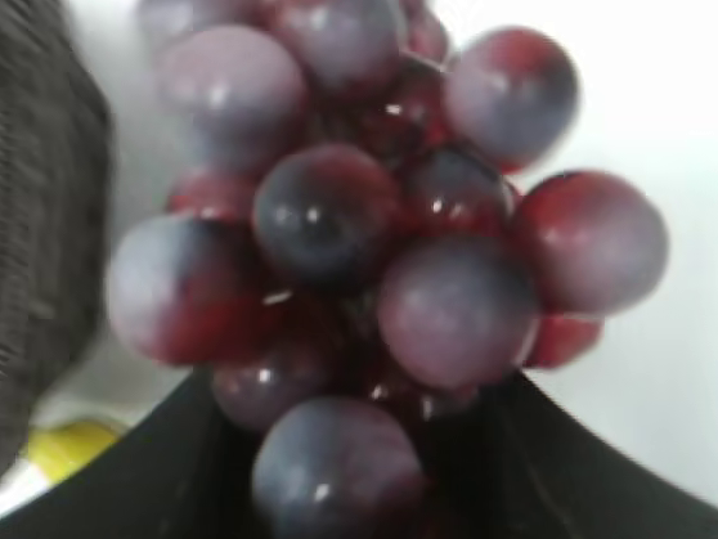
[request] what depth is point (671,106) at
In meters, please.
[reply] 0.283
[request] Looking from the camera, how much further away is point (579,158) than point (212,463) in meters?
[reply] 0.214
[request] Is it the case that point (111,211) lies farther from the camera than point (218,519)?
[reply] Yep.
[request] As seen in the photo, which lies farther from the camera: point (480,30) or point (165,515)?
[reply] point (480,30)
